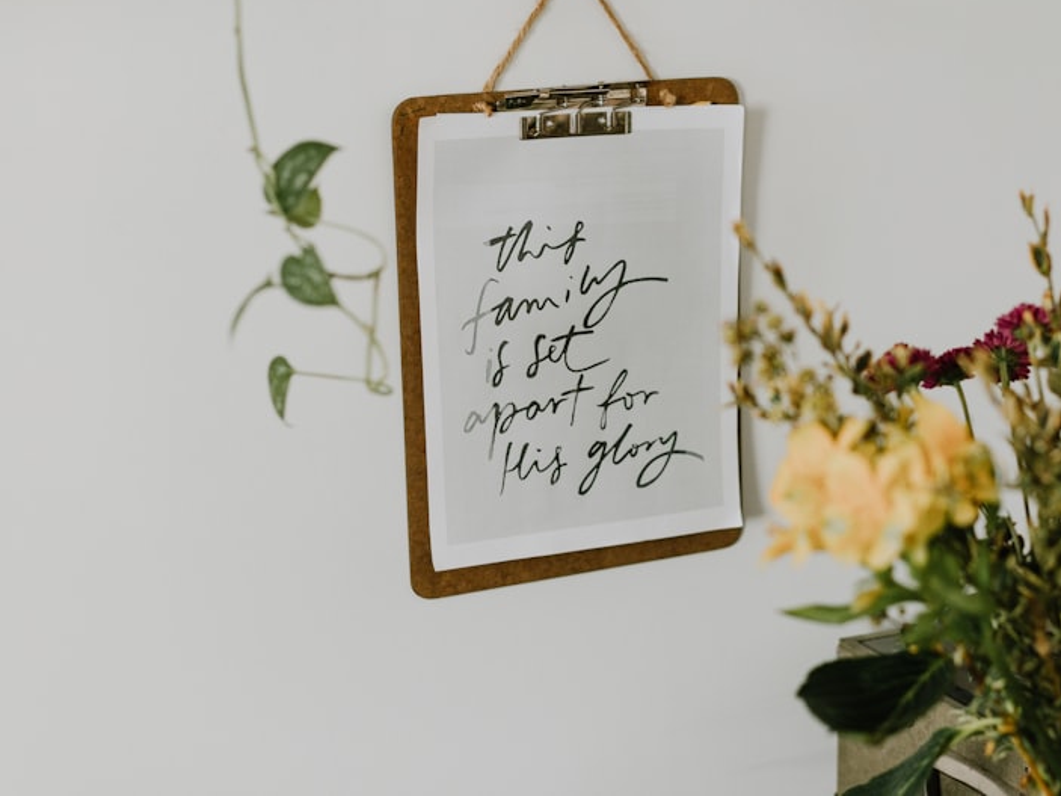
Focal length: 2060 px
<question>0.4 meters of clearance, enough for the white paper sheet near 578,333? Yes or no?</question>
<answer>yes</answer>
<question>0.3 meters: is the wooden clipboard near 415,351 wider than that? Yes or no?</question>
<answer>no</answer>
<question>how big is the clipboard metal clip near 575,109 lengthwise
A rough figure will do. Reply in plain English.</question>
<answer>Estimated 0.1 meters.</answer>
<question>Determine the length of the wooden clipboard near 415,351. A rough figure will do. Reply in plain English.</question>
<answer>That's around 0.3 meters.</answer>
